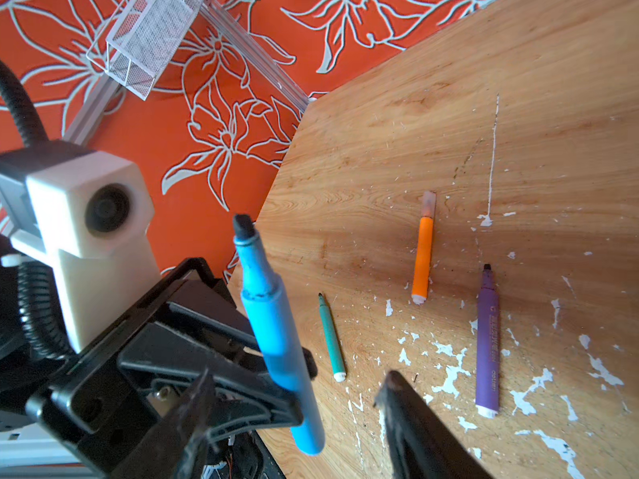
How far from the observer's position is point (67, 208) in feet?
0.273

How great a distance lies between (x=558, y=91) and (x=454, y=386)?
311 mm

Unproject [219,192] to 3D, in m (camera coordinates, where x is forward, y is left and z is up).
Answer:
(0.710, 0.276, 0.121)

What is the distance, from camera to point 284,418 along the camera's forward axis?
0.370 feet

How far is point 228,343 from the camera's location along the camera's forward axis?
0.425 ft

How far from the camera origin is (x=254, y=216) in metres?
0.780

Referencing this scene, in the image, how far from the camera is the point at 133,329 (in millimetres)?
121

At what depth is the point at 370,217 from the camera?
1.401 ft

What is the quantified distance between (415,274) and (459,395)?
0.115 metres

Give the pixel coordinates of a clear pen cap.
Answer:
(428, 203)

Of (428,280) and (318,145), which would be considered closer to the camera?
(428,280)

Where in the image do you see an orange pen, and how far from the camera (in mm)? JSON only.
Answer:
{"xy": [422, 257], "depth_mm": 322}

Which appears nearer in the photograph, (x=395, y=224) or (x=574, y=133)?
(x=574, y=133)

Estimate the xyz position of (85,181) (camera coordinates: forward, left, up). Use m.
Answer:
(0.086, 0.081, 0.019)

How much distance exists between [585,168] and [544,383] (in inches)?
7.14

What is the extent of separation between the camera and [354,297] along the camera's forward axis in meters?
0.384

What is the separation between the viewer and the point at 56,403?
0.336ft

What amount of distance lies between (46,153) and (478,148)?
0.399 m

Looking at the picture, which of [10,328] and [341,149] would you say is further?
[341,149]
